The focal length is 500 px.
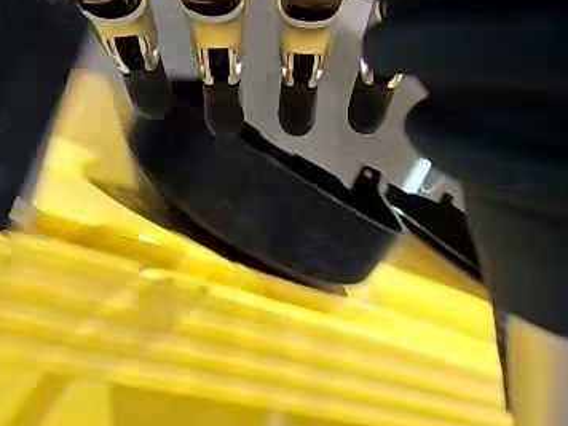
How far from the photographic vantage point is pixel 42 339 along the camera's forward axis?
0.152 meters

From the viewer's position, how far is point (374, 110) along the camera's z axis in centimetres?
18.8

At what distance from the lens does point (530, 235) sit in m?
0.060

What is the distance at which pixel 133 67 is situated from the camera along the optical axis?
159 mm

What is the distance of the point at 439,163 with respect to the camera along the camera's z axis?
2.62 inches

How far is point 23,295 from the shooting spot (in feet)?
0.487

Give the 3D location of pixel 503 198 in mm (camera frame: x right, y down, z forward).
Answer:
(26, -2, 61)

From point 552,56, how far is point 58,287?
144mm

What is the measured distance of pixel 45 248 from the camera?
14.6 cm

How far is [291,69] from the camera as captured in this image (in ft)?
0.583

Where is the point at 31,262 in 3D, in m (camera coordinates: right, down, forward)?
(-0.077, 0.015, 0.146)

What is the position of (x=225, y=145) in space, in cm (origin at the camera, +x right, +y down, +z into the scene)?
(-2.6, -2.9, 21.9)

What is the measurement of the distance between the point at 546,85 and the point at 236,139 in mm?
174

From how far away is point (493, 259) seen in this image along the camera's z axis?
6.7 cm

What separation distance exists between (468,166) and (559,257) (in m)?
0.014
